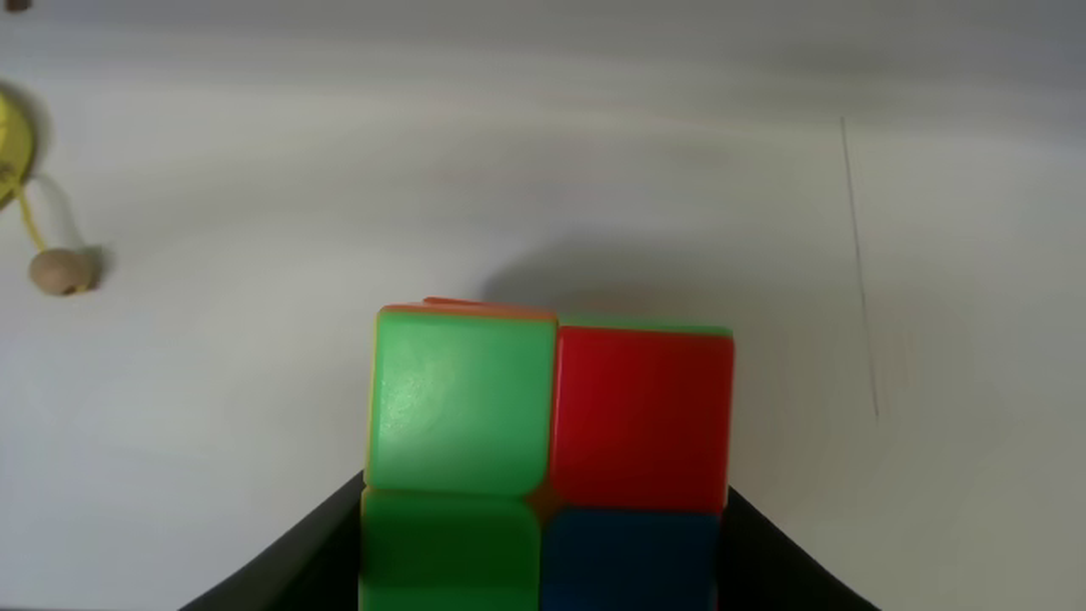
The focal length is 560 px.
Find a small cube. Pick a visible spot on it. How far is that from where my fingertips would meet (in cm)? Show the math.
Where the fingertips would meet: at (541, 481), depth: about 9.9 cm
Small cube: at (628, 559), depth: about 7.6 cm
Forward = object depth - fingertip depth = 7.6 - 9.9 = -2.3 cm
Right of the fingertips: about 1.2 cm
Down from the fingertips: about 0.3 cm
Straight-line distance = sqrt(forward^2 + right^2 + down^2) = sqrt((-2.3)^2 + 1.2^2 + 0.3^2) = 2.6 cm
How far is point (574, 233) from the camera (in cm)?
15.9
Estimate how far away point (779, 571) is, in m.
0.068
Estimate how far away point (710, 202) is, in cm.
16.5
